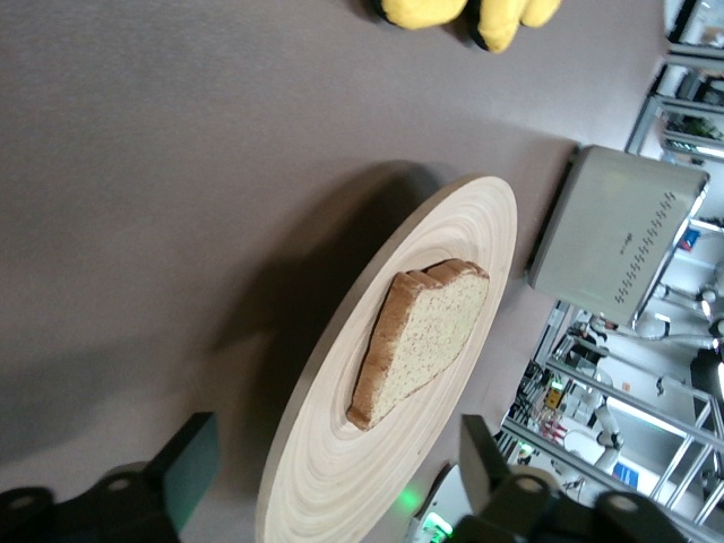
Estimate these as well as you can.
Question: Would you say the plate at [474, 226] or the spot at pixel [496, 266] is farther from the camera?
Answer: Probably the spot at pixel [496, 266].

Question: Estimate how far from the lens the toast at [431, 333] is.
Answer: The toast at [431, 333] sits about 12.7 inches away.

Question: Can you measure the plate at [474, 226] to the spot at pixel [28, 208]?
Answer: It's about 10.5 inches.

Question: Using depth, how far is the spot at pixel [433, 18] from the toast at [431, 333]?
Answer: It's about 8.0 inches.

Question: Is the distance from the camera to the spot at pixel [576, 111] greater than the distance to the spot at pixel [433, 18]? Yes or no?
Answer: yes

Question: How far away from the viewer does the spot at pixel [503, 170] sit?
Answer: Roughly 16.9 inches.

